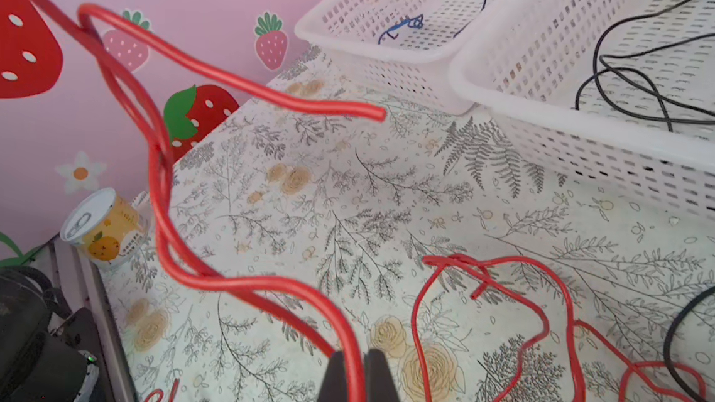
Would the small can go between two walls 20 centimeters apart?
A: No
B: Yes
B: Yes
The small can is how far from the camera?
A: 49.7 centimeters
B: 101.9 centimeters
A: 49.7 centimeters
